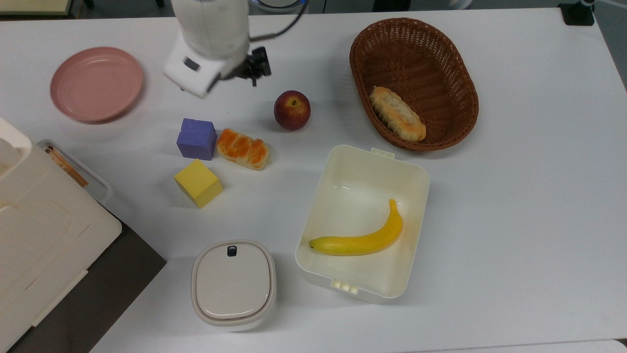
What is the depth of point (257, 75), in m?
0.737
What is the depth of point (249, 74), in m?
0.718
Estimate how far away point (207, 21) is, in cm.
47.6
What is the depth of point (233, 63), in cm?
60.1
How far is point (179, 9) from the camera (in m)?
0.473
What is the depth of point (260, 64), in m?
0.694
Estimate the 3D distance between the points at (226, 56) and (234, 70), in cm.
7.7
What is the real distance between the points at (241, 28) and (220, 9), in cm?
7.0
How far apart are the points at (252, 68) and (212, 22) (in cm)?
26.3
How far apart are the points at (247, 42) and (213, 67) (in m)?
0.057
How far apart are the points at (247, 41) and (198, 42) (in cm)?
7.3
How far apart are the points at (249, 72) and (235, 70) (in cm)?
7.8
